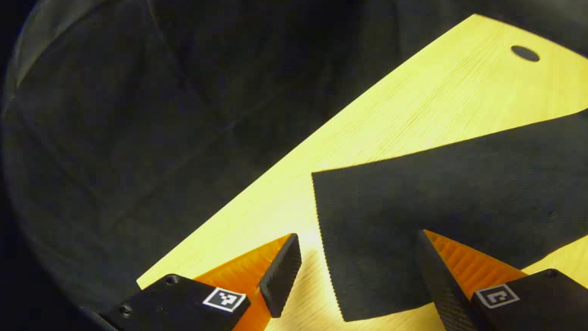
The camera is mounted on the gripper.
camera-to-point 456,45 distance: 255 mm.
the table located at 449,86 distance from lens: 215 mm.
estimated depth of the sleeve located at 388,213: 160 mm.
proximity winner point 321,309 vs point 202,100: Point 321,309.
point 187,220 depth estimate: 616 mm.
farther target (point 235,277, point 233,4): Point 233,4.
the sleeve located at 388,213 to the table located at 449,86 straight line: 184 mm.
